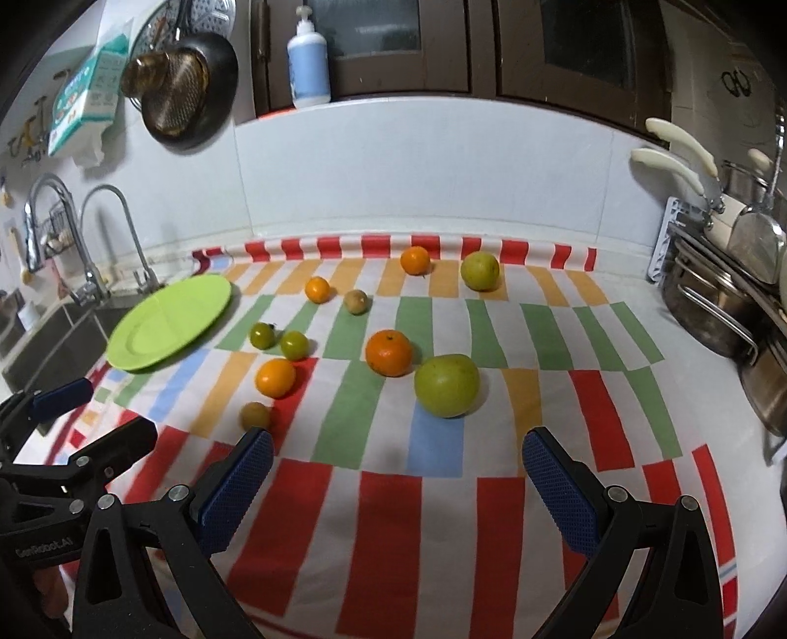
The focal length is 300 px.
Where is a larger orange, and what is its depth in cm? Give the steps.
Pixel: (389, 352)
Edge pixels: (364, 353), (413, 353)
Size in pixels = 413 - 364 = 49 px
Actual size: about 4.2 cm
Distance = focal length * actual size / size in pixels = 300 * 4.2 / 49 = 25.7 cm
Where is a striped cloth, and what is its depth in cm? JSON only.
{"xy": [389, 530], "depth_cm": 16.2}
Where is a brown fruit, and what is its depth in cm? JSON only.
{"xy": [254, 416], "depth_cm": 21.3}
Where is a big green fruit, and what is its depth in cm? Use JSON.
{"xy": [446, 385], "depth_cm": 20.8}
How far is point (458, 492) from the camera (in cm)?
18.0
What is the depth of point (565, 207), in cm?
38.5
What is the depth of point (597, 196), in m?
0.360
